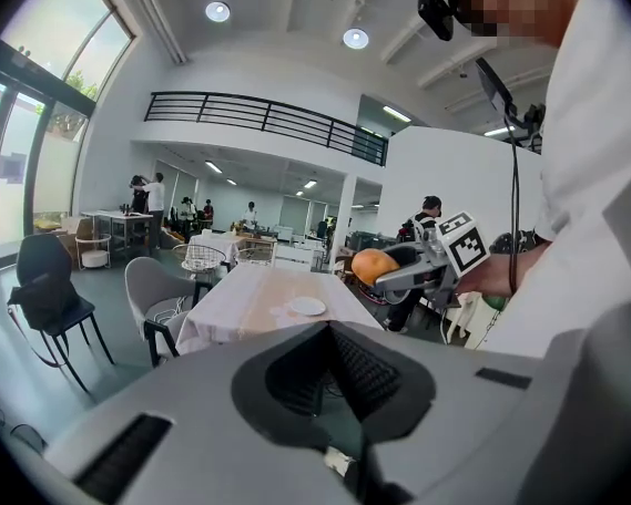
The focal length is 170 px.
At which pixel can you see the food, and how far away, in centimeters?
(372, 266), 26.6 centimeters

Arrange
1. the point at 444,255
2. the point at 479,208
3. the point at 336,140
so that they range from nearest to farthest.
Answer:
the point at 444,255 → the point at 479,208 → the point at 336,140

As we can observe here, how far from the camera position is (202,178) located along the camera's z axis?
18.898 feet

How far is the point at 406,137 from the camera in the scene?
9.798ft

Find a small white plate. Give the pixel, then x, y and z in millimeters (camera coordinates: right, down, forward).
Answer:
(305, 307), at (-44, 232, 694)

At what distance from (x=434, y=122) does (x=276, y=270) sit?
20.584ft

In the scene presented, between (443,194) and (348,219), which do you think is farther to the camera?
(348,219)

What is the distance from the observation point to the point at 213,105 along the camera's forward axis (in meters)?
2.632

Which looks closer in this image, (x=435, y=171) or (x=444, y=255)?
(x=444, y=255)

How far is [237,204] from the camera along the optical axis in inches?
249.35

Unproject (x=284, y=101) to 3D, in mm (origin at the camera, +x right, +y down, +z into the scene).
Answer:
(-772, -3393, 2935)

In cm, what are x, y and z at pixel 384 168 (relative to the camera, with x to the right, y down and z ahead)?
(172.3, -212.2, 371.6)

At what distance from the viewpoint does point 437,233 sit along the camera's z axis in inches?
9.06

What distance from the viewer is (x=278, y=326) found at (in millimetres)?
545

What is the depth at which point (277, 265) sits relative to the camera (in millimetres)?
1509

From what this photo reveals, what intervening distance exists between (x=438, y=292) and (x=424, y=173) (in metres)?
3.350

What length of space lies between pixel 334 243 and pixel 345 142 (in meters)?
2.479

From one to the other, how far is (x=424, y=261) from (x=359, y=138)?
175.78 inches

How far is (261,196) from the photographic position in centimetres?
645.4
